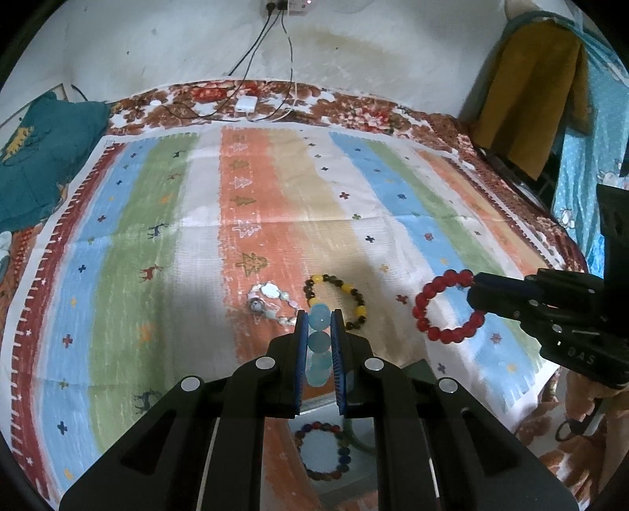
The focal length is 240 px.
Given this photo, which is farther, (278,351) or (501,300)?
(501,300)

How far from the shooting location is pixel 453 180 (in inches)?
27.64

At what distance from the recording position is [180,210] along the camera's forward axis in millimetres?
339

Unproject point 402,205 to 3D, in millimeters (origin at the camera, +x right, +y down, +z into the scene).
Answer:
(178, -117, 486)

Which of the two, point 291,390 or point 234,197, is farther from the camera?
point 234,197

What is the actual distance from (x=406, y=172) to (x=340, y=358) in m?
0.647

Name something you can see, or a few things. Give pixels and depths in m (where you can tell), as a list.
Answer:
- pale blue bead bracelet (319, 346)
- multicoloured bracelet (324, 450)
- striped cloth (197, 256): 0.295 m
- white-pink bracelet (271, 301)
- open box (315, 405)
- white charger (246, 104): 0.687 m

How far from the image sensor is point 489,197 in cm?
71.5

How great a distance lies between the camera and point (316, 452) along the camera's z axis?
0.174 m

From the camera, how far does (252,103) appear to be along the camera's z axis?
27.58 inches

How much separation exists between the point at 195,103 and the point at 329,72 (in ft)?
1.846

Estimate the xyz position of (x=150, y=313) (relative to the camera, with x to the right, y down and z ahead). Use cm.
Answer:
(-19.4, 6.2, 22.5)

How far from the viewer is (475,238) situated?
488 millimetres

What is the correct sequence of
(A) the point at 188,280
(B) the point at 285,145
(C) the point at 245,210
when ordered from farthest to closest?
(B) the point at 285,145 > (C) the point at 245,210 > (A) the point at 188,280

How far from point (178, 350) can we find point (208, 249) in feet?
0.482

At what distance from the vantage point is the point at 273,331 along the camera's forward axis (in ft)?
0.839

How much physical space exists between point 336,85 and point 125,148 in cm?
86.8

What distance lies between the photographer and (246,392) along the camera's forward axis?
0.207 ft
